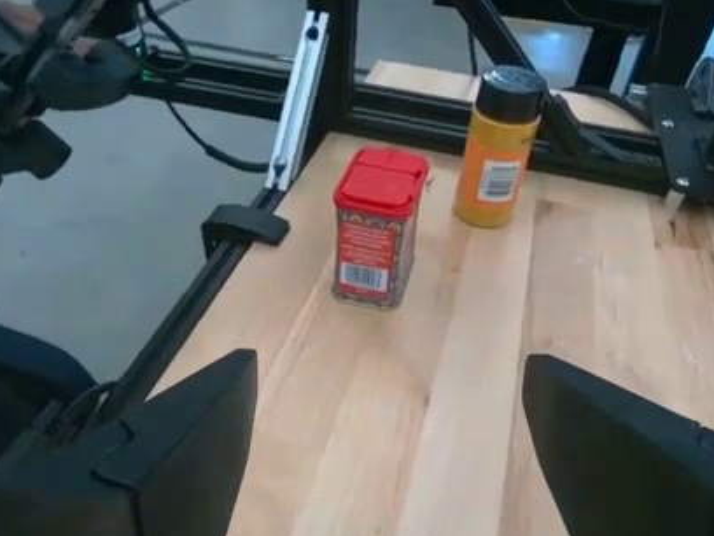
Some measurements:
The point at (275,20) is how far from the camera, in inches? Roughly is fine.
Somewhere near 120 in.

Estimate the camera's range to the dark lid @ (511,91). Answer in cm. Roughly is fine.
38 cm or so.

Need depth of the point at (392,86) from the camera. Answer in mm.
Somewhere near 617 mm.

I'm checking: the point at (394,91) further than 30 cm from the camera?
yes

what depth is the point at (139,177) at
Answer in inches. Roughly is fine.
Close to 74 in.

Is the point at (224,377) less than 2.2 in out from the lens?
no

